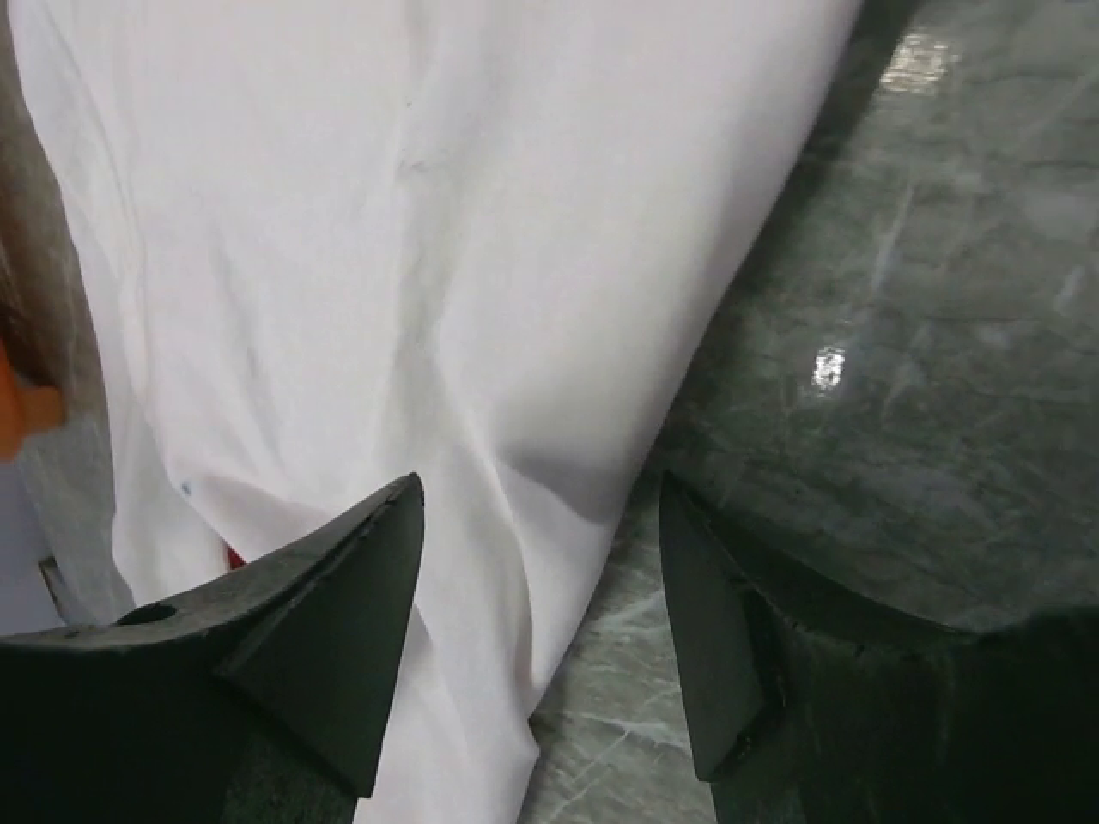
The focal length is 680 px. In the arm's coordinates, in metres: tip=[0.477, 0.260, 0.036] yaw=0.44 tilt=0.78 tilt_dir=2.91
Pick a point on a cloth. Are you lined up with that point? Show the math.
Cloth: pixel (390, 239)
Where the gripper would land, going straight down: (565, 475)
Gap right in the image ≈ -0.053 m
Gap up in the image ≈ 0.048 m
Image right, in the arm's axes = (cos(yaw), sin(yaw)) = (cos(0.44), sin(0.44)) = (0.905, 0.426)
Image up, in the arm's axes = (-sin(yaw), cos(yaw)) = (-0.426, 0.905)
Move = gap right · image right + gap up · image up = -0.053 · (0.905, 0.426) + 0.048 · (-0.426, 0.905) = (-0.068, 0.021) m
Goal = tip + move = (0.477, 0.260) + (-0.068, 0.021) = (0.409, 0.281) m
Distance to move = √((-0.068)² + 0.021²) = 0.071 m
Lined up (within 0.02 m)? 0.071 ≥ 0.02, so no
